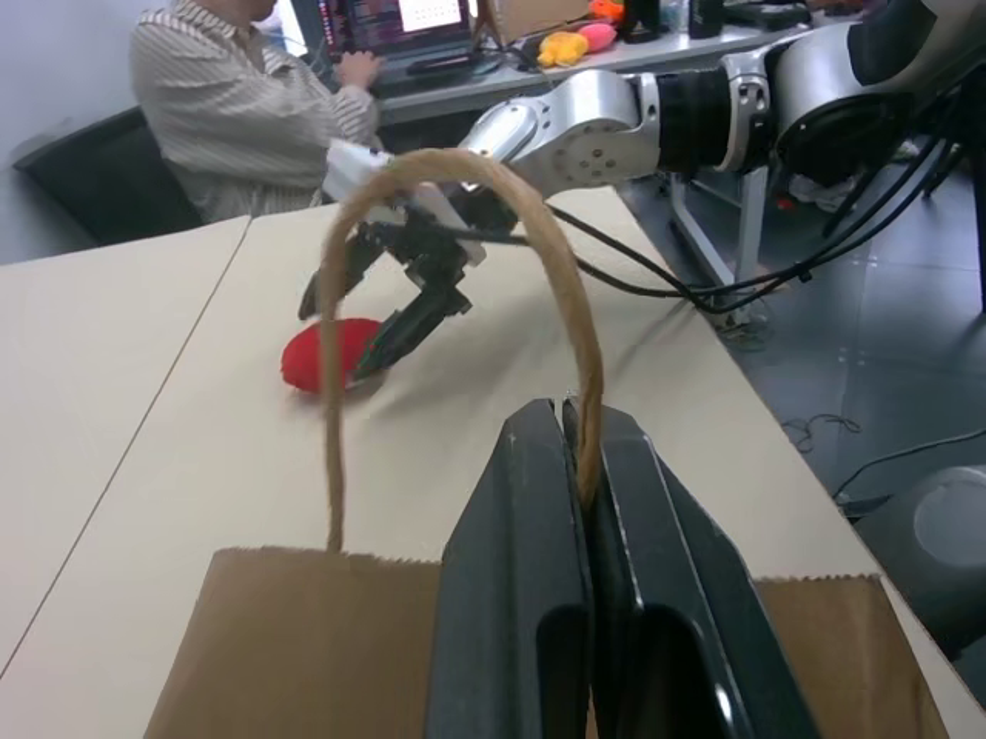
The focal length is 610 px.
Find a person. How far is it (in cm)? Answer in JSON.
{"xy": [231, 108], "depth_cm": 91.6}
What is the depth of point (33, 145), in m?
0.878
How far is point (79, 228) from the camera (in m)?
0.940
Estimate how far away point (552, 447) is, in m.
0.074
